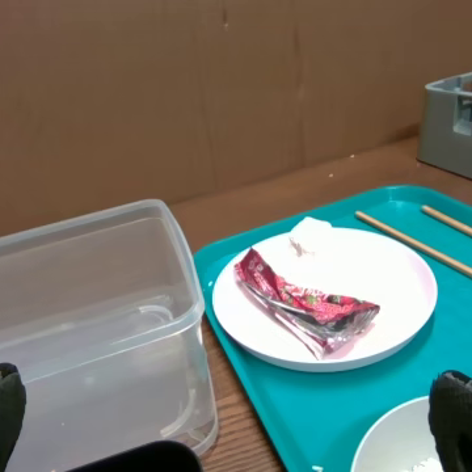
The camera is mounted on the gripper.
the white tissue wad at pixel (311,236) horizontal offset from tool tip - 76mm to the right.
the white tissue wad at pixel (311,236) camera range - 397mm.
